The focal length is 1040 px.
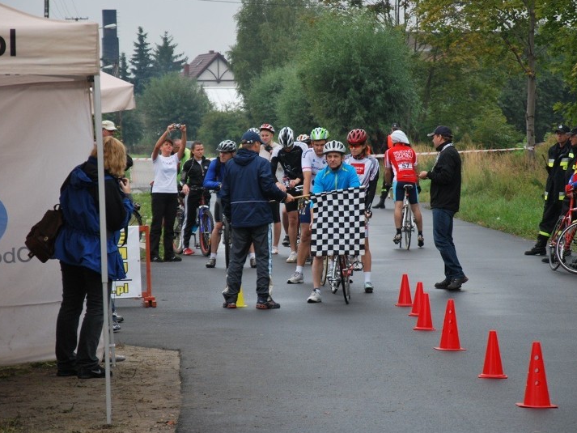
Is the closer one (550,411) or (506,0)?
(550,411)

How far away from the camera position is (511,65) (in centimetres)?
3712

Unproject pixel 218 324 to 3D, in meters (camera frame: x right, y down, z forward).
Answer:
(-0.75, 1.15, 11.06)

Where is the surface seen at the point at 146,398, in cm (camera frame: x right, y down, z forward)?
(-105, 134, 762)

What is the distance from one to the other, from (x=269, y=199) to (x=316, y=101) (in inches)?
1426

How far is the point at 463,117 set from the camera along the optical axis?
59947 mm

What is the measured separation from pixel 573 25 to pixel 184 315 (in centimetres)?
1618

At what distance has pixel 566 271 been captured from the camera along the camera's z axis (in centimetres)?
1514

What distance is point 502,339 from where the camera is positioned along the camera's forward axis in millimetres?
9980

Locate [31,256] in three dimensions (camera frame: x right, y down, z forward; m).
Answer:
(-2.02, 0.32, 8.17)

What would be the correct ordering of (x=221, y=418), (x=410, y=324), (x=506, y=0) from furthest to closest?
(x=506, y=0), (x=410, y=324), (x=221, y=418)

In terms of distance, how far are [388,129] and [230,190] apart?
116ft

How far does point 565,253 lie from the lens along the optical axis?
1521 cm

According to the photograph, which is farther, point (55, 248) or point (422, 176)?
point (422, 176)

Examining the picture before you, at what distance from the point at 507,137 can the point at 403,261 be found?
40075 mm

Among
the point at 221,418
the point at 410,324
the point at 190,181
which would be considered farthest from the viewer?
the point at 190,181

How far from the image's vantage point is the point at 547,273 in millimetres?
14982

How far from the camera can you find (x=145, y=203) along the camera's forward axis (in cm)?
3219

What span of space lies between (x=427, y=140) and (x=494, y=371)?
50.0 meters

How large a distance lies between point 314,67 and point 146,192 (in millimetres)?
11148

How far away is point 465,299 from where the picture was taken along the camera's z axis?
1272cm

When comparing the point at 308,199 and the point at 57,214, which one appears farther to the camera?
the point at 308,199

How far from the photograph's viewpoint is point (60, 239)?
7998 mm
